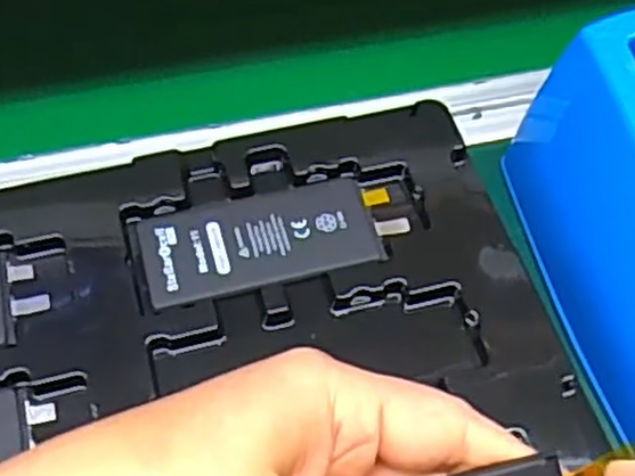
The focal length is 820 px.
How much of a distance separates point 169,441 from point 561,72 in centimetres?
25.6

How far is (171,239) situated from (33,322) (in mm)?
64

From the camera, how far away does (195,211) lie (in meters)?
0.347

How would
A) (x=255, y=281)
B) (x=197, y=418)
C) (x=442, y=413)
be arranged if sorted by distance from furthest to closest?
(x=255, y=281) > (x=442, y=413) > (x=197, y=418)

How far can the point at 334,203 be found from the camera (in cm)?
35.4

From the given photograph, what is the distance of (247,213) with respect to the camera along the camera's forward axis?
0.349m

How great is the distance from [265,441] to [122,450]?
32 mm

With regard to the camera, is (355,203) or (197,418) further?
(355,203)

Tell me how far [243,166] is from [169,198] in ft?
0.117

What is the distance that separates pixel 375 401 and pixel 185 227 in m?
0.159

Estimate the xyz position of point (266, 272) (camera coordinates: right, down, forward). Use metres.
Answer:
(-0.021, 0.014, 0.333)

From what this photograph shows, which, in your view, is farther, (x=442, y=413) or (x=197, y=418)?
(x=442, y=413)

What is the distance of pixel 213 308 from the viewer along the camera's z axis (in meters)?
0.323

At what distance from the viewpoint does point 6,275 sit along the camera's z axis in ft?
1.080

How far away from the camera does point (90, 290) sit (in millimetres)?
327

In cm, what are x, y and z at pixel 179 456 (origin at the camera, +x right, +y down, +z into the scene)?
(-3.0, 4.8, 18.0)

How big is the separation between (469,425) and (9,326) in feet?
0.626

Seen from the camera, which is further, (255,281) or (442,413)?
(255,281)

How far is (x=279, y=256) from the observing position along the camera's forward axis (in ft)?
1.111

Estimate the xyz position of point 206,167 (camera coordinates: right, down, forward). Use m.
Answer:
(-0.049, -0.031, 0.363)

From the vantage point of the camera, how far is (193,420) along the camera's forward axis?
0.187 meters

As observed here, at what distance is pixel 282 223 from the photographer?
34.7cm

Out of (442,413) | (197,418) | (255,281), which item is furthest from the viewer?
(255,281)
